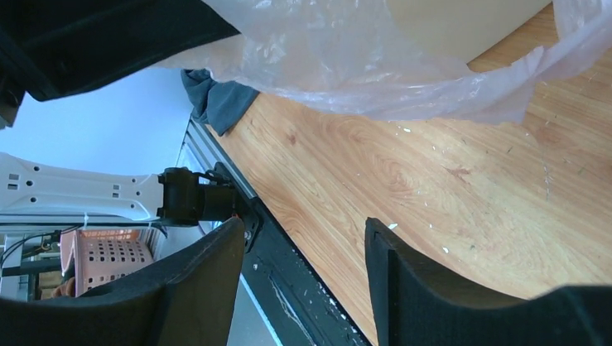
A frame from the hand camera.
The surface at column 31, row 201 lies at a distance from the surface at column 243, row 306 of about 0.330 m.
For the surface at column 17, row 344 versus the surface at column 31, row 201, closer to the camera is the surface at column 17, row 344.
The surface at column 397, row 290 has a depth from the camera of 0.086 m.
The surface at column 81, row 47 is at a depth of 0.141 m.
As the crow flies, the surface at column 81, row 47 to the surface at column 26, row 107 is 0.679 m.
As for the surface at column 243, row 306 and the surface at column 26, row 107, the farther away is the surface at column 26, row 107.
